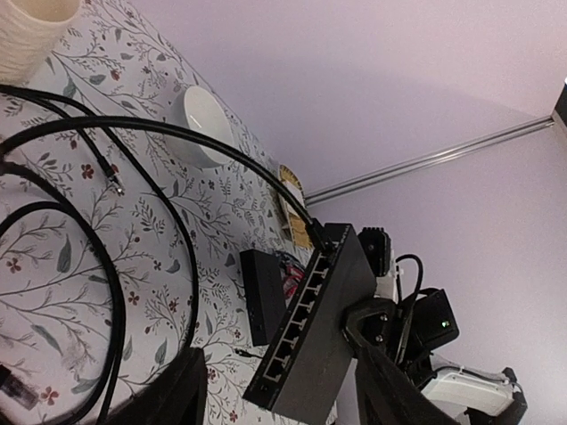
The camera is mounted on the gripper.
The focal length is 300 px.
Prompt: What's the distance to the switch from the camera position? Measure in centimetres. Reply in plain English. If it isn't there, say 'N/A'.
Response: In camera coordinates, the switch has a depth of 21.3 centimeters.

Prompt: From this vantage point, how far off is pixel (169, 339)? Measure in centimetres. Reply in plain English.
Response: Seen from the camera, pixel (169, 339) lies at a depth of 29.8 centimeters.

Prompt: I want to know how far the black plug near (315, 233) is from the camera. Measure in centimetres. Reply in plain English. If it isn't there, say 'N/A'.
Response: The picture puts the black plug near (315, 233) at a depth of 22.6 centimeters.

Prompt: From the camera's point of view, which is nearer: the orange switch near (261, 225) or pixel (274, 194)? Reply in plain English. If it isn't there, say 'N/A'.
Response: N/A

